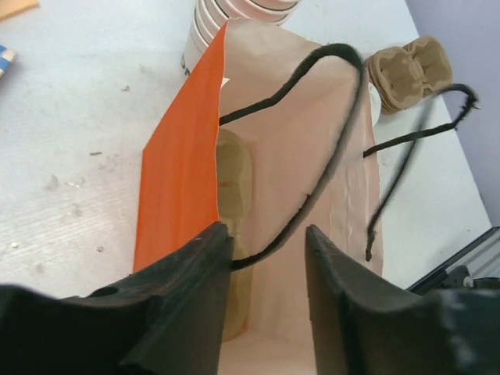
> Tell me how far into the scene the bag at (231, 173) sits, measured from the camera. Answer in mm. Roughly is fine.
399
> Is the bag at (231, 173) on the gripper's right or left side?
left
